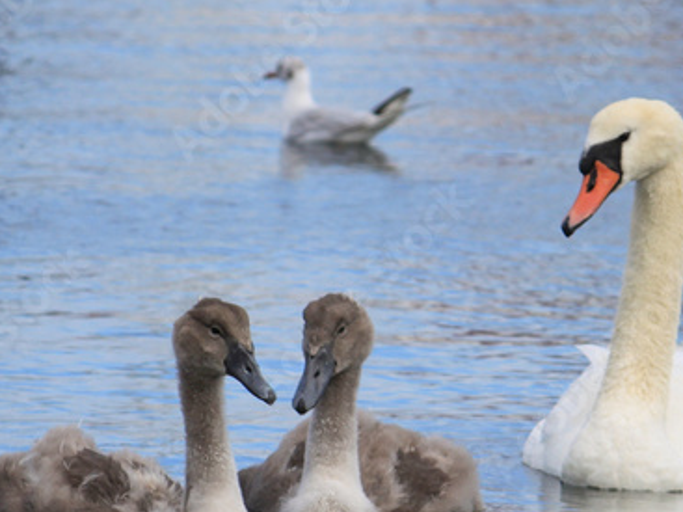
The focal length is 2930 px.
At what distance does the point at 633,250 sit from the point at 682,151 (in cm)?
51

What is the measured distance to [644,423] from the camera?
1299 cm

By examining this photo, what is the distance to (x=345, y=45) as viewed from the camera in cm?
2979

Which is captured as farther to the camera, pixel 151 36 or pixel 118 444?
pixel 151 36

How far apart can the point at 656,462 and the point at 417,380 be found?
2.10 m

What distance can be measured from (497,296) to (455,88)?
31.7ft

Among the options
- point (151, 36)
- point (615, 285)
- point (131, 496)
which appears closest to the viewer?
point (131, 496)

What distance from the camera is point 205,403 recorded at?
11.2 m

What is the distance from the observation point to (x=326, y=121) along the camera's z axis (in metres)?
23.5

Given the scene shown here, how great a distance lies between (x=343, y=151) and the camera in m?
23.7

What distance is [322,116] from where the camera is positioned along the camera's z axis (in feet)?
77.3

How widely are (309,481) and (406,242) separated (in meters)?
7.43

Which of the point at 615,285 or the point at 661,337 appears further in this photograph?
the point at 615,285

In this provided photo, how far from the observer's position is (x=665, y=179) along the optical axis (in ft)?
45.0

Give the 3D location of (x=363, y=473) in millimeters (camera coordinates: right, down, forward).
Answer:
(93, 904, 12188)

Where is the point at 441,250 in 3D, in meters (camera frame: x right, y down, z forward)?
(0.64, -0.04, 18.95)

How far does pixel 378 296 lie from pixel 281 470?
16.4 ft

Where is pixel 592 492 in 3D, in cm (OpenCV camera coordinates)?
(110, 104, 1292)

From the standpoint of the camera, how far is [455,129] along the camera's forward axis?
2481 cm

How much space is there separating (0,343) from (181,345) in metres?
3.95

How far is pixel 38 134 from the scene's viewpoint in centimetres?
2281

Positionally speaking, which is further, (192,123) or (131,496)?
(192,123)

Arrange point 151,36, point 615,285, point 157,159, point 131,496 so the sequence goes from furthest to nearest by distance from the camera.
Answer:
point 151,36
point 157,159
point 615,285
point 131,496
